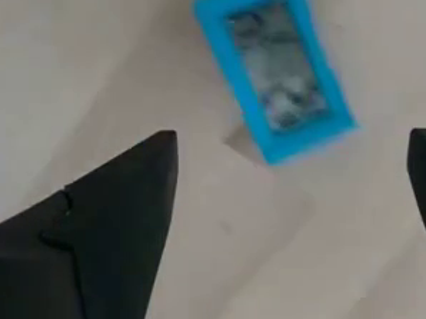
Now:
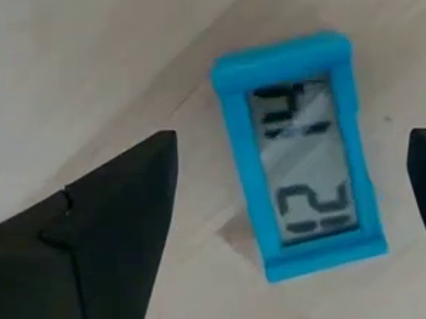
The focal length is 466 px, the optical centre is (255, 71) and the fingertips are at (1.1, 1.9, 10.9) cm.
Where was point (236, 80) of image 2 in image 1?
[213, 13]
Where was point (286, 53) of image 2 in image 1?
out of view
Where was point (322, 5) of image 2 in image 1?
out of view
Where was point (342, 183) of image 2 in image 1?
[309, 78]
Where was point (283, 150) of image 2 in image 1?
[258, 59]
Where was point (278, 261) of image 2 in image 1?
[271, 147]
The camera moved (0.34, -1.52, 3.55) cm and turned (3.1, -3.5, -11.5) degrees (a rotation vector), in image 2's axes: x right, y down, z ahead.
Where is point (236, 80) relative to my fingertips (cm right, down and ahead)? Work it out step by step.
Same point in image 1: (213, 13)
Lens distortion: small
Corrected for the turn = (213, 13) rotated by (-3.1, 3.5, 11.5) degrees = (251, 34)
Disparity in y = 34 - 80 = -46 px
Pixels from centre = 34 - 71 = -37 px
Depth = (focal length * move down - pixels from centre * move ahead) / disparity = (466 * (-1.52) - (-37) * 3.55) / (-46) = (-708.32 - (-131.35)) / (-46) = -576.97 / (-46) = 12.5 cm
Right of the camera = (x - centre x) * depth / focal length = (236 - 255) * 12.5 / 466 = -0.5 cm
Down from the camera = (y - centre y) * depth / focal length = (80 - 71) * 12.5 / 466 = 0.2 cm
Offset = (right, down, depth) - fingertips = (-0.5, 0.2, 12.5) - (1.1, 1.9, 10.9) = (-1.6, -1.7, 1.6) cm
Between the fingers? no
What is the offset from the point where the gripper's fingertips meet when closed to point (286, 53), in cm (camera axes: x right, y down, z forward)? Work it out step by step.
Same point in image 1: out of view, so can't triangulate
Depth: about 11.7 cm
Right of the camera = (x - centre x) * depth / focal length = (286 - 255) * 11.7 / 466 = 0.8 cm
Down from the camera = (y - centre y) * depth / focal length = (53 - 71) * 11.7 / 466 = -0.5 cm
Offset = (right, down, depth) - fingertips = (0.8, -0.5, 11.7) - (1.1, 1.9, 10.9) = (-0.3, -2.4, 0.8) cm
Between the fingers? no
